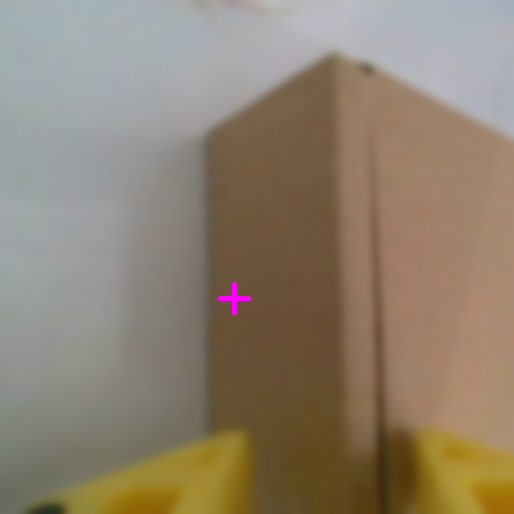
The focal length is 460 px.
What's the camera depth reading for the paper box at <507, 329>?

Its depth is about 12.5 cm.

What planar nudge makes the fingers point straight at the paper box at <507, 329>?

Shift 4.9 cm to the right and 0.6 cm up.

